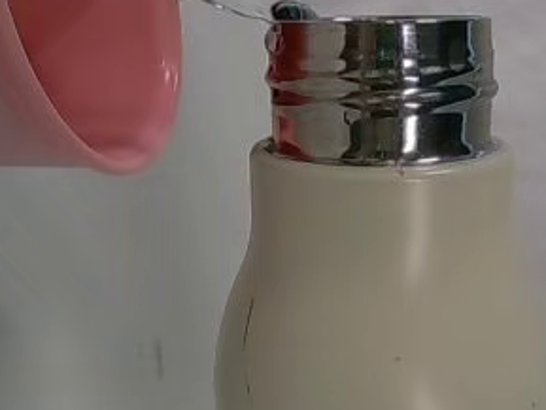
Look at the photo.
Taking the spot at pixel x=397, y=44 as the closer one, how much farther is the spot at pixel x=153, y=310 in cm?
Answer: Approximately 21.8 centimetres
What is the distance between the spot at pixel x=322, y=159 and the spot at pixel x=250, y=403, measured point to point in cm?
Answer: Approximately 4.7 centimetres
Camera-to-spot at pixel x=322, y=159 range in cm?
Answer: Approximately 12.6 centimetres
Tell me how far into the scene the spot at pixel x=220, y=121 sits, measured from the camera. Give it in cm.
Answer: Approximately 44.1 centimetres
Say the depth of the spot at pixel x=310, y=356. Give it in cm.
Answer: Approximately 12.8 centimetres
